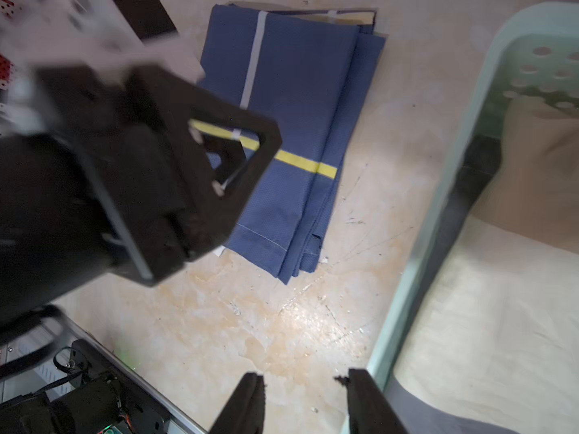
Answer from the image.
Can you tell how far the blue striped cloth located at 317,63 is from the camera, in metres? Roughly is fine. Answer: 0.24 m
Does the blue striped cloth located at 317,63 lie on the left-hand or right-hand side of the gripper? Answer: right
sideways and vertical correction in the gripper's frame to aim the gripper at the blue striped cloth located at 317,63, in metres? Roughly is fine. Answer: right by 0.01 m, up by 0.11 m
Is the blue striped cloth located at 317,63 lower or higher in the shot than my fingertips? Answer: higher
